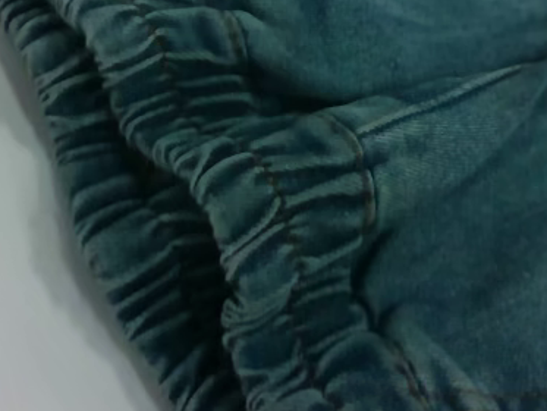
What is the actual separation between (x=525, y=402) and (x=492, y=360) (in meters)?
0.01

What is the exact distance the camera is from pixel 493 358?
230 millimetres

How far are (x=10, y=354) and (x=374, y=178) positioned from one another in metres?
0.10

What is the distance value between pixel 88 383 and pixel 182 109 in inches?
2.66

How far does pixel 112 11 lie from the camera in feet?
0.69

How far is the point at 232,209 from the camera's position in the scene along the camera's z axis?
0.667ft

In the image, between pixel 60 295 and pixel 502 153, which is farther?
pixel 502 153

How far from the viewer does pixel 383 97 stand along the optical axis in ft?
0.80

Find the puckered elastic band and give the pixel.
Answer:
[230, 194]

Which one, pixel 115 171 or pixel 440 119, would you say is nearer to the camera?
pixel 115 171

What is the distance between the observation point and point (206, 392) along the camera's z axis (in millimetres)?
199

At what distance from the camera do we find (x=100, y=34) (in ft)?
0.68

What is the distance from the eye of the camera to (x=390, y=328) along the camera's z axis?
0.22m

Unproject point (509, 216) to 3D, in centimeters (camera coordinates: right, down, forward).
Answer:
(6.5, 0.3, 25.4)

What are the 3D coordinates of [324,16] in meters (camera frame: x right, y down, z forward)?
(0.014, -0.053, 0.251)

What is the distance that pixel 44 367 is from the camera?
0.621 ft
